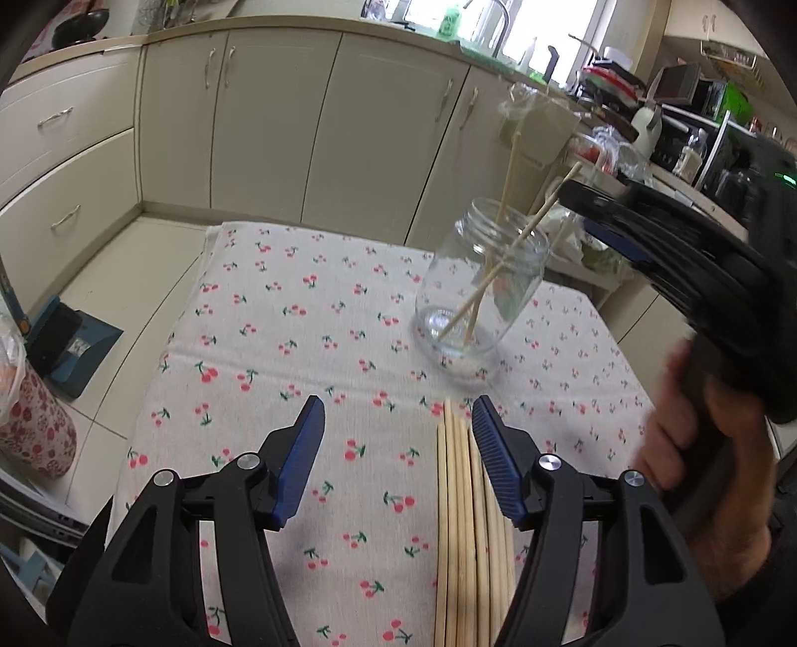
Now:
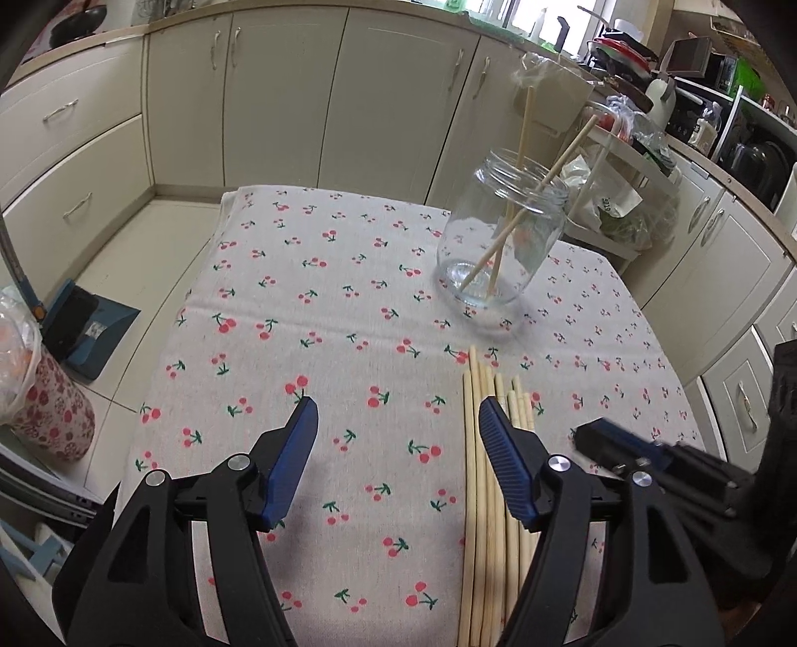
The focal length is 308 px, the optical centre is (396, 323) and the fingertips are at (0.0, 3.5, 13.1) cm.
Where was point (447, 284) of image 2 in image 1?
[425, 334]
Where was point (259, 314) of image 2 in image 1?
[240, 364]
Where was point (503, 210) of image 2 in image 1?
[483, 260]
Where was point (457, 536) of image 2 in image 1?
[429, 579]
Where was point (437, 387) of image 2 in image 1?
[412, 439]
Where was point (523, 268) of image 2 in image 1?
[501, 316]
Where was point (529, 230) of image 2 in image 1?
[508, 279]
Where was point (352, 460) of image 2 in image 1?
[330, 510]
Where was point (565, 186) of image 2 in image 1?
[543, 235]
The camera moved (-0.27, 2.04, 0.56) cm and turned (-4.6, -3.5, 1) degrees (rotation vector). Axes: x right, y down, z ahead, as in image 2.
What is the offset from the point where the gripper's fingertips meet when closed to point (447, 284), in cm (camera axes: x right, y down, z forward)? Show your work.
Match in image 1: (425, 334)
Lens distortion: small
With the camera's turn undone = (425, 334) rotated by (4.6, 3.5, -1) degrees = (444, 309)
Disparity in y = 309 - 284 = 25 px
Pixels from centre = 309 - 323 = -14 px
Depth = (focal length * move down - pixels from centre * move ahead) / disparity = (308 * 2.04 - (-14) * 0.56) / 25 = (628.32 - (-7.84)) / 25 = 636.16 / 25 = 25.4 cm
Right of the camera = (x - centre x) * depth / focal length = (447 - 396) * 25.4 / 308 = 4.2 cm
Down from the camera = (y - centre y) * depth / focal length = (284 - 323) * 25.4 / 308 = -3.2 cm
From the fingertips = (right, down, depth) - fingertips = (4.2, -3.2, 25.4) - (0.0, 3.5, 13.1) = (4.2, -6.7, 12.3) cm
Between the fingers? no
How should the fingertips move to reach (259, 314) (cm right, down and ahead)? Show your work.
Match in image 1: (240, 364)
Lens distortion: too large to triangulate
Depth ≈ 19.2 cm
Right of the camera ≈ -9.2 cm
Down from the camera ≈ -0.6 cm
From the fingertips = (right, down, depth) - fingertips = (-9.2, -0.6, 19.2) - (0.0, 3.5, 13.1) = (-9.2, -4.1, 6.1) cm
Between the fingers? no
